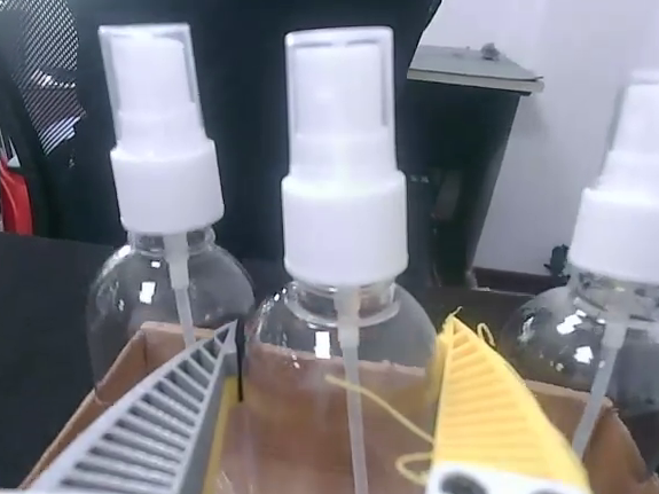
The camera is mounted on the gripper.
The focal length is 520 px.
What's the distance from my viewpoint to the surface at 334,492, in millimeters?
118 mm.
Estimate the distance that separates the surface at 520,8 and the surface at 178,454. In millimeters, please.
1559 mm.
Could you estimate how far the surface at 520,8 is from the camera, in millimeters?
1397 mm.
From where the camera stands, is the surface at 178,454 or the surface at 601,46 closer?
The surface at 178,454.
Looking at this photo, what's the depth of the surface at 330,383, in millimeters?
106 mm.
